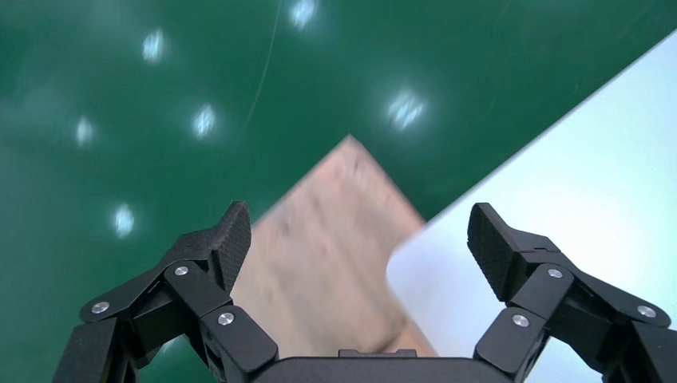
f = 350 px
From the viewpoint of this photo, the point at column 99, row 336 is 8.2 centimeters away.
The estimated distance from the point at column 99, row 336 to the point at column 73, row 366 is 0.9 centimeters.
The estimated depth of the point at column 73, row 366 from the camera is 7.4 centimeters.
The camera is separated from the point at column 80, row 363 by 7.5 centimeters.
